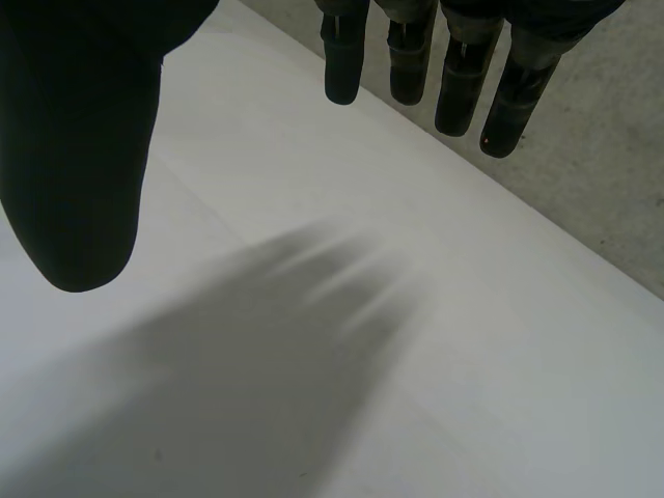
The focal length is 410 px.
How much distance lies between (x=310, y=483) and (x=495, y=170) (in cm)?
55.6

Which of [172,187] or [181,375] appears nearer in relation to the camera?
[181,375]

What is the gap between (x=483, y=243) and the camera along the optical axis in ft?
1.671

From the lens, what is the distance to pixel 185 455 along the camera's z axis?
243 millimetres

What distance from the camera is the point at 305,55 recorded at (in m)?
0.723

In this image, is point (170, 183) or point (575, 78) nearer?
point (170, 183)

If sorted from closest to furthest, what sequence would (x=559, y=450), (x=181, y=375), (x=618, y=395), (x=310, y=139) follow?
1. (x=181, y=375)
2. (x=559, y=450)
3. (x=618, y=395)
4. (x=310, y=139)

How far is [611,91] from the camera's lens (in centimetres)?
55.1

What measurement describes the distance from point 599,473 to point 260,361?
0.300 metres

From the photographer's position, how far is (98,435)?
234mm

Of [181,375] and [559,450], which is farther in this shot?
[559,450]

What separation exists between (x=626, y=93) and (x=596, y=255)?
8.93 inches

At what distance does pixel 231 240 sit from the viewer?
36.7 centimetres

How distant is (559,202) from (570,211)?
0.063 ft

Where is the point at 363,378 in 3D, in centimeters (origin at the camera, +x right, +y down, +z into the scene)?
(2.8, 10.5, 32.2)

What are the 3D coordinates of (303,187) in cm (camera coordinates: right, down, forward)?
(-2.8, -6.5, 45.4)

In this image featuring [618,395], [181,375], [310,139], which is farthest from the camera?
[310,139]

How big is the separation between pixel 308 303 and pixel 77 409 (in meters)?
0.179

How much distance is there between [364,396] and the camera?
0.311m

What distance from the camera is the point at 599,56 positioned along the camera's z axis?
21.59 inches

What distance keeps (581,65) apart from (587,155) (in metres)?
0.123

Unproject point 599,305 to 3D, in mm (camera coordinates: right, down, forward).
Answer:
(341, 76, 511)

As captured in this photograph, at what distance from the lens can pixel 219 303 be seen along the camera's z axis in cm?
32.0
